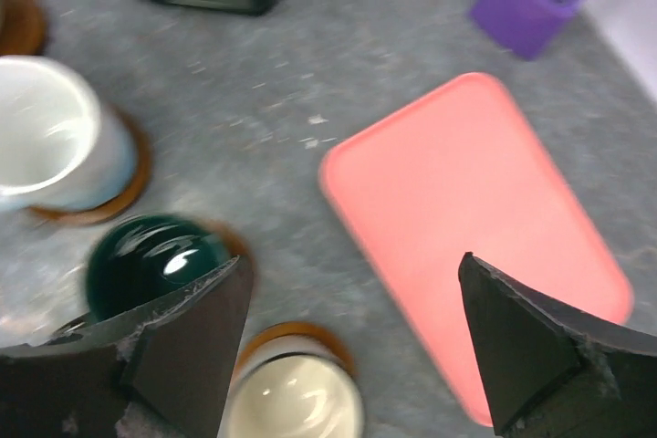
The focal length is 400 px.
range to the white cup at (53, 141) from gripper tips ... 31 cm
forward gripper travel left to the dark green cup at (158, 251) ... 8 cm
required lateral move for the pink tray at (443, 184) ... Right
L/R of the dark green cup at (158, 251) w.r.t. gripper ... Left
